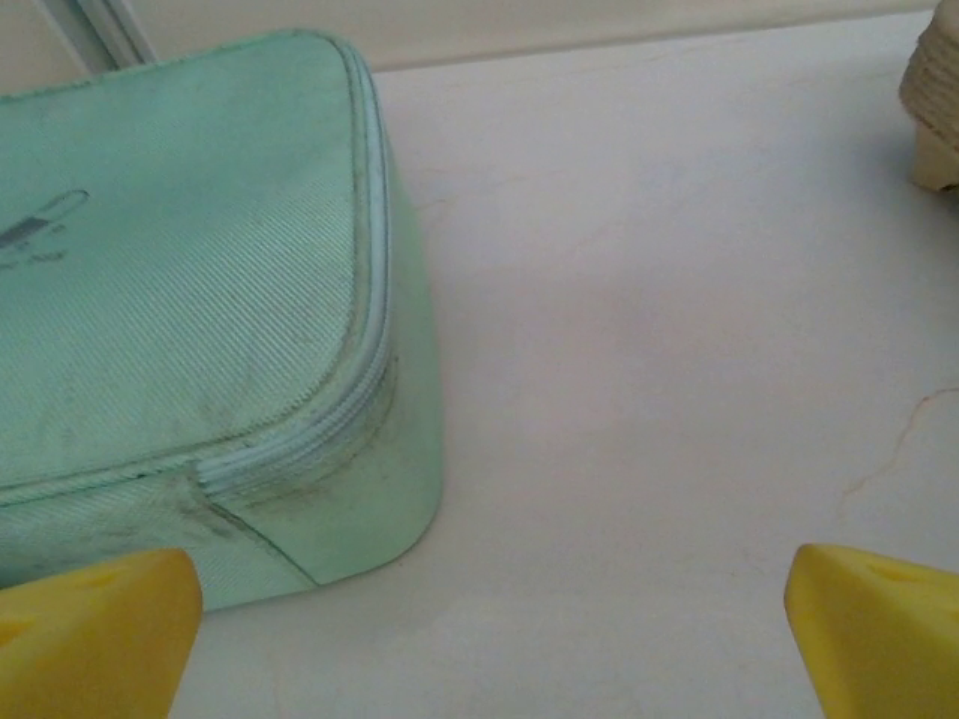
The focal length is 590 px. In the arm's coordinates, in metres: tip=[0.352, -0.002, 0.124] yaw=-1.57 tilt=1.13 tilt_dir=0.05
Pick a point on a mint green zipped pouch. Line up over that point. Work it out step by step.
Mint green zipped pouch: at (182, 270)
Where the gripper would land: (529, 698)
Gap right in the image ≈ -0.095 m
Gap up in the image ≈ 0.101 m
Image right, in the arm's axes = (cos(yaw), sin(yaw)) = (cos(-1.57), sin(-1.57)) = (0.001, -1.000)
Image up, in the arm's axes = (-sin(yaw), cos(yaw)) = (1.000, 0.001)
Move = gap right × image right + gap up × image up = -0.095 × (0.001, -1.000) + 0.101 × (1.000, 0.001) = (0.101, 0.095) m
New position = tip + move = (0.352, -0.002) + (0.101, 0.095) = (0.453, 0.093) m
Distance to move = √(0.101² + 0.095²) = 0.139 m
Lined up already (within 0.02 m)? 0.139 ≥ 0.02, so no
